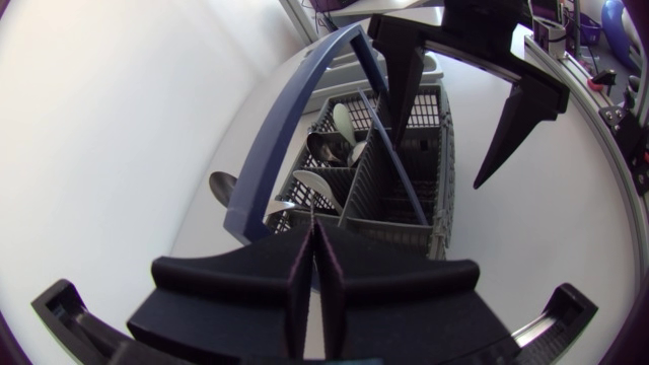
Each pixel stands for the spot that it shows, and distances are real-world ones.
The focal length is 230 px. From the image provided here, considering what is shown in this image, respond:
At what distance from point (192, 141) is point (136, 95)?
8.52 inches

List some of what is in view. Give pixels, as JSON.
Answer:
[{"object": "basket", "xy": [437, 183]}]

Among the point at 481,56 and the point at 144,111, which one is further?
the point at 144,111

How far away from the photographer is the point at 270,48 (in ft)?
3.361

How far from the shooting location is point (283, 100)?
0.392ft

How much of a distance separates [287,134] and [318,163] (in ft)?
0.460

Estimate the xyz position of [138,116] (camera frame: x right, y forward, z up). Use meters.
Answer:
(-0.443, 0.443, 0.124)

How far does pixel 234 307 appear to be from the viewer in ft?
0.129

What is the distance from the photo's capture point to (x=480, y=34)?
9.6cm

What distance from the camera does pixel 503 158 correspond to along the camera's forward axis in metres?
0.117

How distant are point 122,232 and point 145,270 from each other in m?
0.104

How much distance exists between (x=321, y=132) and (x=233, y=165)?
35.7 centimetres

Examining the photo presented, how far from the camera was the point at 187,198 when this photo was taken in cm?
54.6

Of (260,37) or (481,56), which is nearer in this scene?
(481,56)

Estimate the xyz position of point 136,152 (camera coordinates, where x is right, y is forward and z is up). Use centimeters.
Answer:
(-42.9, 43.1, 3.1)

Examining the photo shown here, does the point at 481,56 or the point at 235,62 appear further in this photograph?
the point at 235,62

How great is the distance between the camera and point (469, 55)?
11.2cm

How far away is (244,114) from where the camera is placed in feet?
2.352
